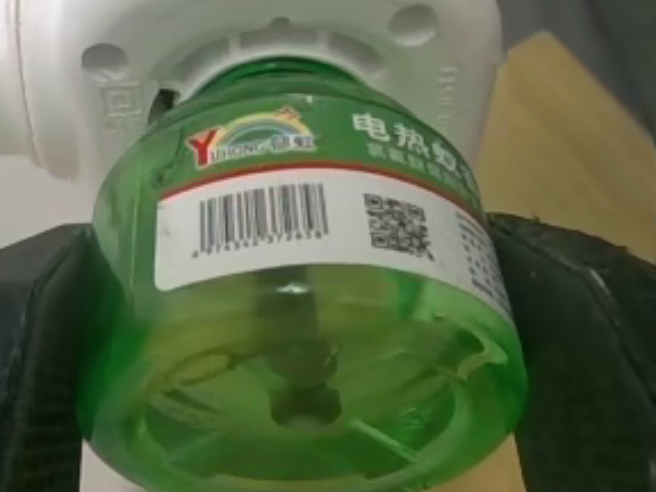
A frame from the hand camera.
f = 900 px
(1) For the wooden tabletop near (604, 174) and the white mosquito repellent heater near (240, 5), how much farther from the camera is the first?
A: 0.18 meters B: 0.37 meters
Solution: B
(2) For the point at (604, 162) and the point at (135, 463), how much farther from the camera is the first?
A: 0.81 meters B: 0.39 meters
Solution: B
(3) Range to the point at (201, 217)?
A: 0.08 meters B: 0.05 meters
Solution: A
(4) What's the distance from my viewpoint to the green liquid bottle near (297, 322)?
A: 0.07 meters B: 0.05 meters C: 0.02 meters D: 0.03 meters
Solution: A
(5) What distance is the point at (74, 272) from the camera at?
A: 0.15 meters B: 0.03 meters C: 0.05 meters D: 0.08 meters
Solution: D
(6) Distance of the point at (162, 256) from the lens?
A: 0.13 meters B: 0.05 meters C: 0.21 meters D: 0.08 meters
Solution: D
